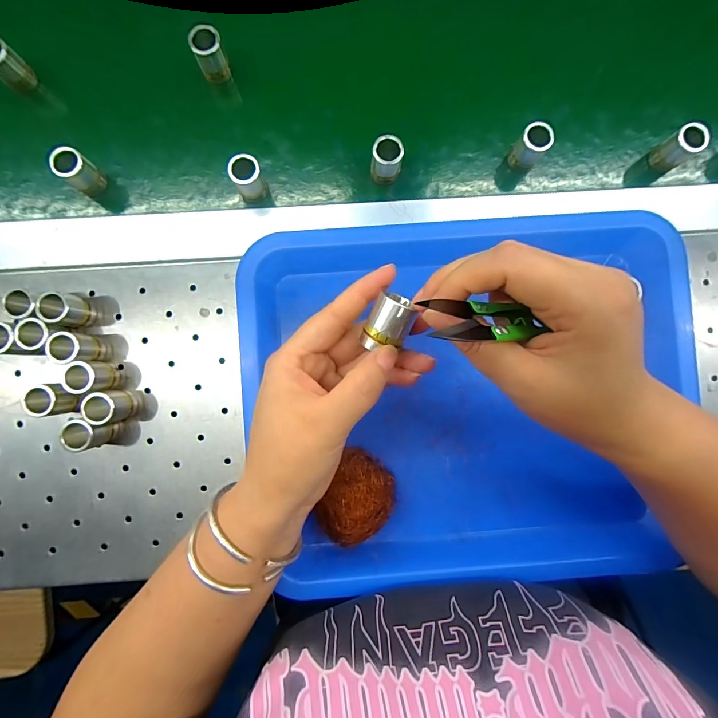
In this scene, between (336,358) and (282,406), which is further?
(336,358)

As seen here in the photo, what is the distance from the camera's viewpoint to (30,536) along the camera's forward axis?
0.911ft

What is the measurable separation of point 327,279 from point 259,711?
0.272 meters

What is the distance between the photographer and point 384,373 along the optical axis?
0.183 metres

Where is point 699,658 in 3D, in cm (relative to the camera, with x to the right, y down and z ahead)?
(29.0, 25.5, 31.0)

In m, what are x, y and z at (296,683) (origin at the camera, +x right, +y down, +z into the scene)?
(-0.033, 0.170, 0.190)

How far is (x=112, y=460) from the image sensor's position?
0.282 meters

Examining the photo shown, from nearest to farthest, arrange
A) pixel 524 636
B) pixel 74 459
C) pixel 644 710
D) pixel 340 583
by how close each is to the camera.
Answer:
pixel 644 710, pixel 524 636, pixel 340 583, pixel 74 459

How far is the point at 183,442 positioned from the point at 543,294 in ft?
0.881

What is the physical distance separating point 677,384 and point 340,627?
285 millimetres

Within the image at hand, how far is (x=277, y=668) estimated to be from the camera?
203 mm

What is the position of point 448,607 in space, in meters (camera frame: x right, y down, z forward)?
(0.055, 0.153, 0.224)

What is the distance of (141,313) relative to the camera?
11.24 inches

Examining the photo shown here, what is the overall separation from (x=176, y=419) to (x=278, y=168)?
218mm

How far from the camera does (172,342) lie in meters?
0.285

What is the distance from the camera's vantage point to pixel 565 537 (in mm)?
261

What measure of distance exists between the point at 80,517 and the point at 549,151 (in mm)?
476

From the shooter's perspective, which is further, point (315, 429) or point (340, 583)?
point (340, 583)

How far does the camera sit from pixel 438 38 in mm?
336

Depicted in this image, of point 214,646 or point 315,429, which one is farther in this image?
point 214,646

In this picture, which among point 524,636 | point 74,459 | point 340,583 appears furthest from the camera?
point 74,459

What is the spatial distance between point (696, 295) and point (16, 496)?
561 millimetres

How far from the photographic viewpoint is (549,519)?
0.266 m
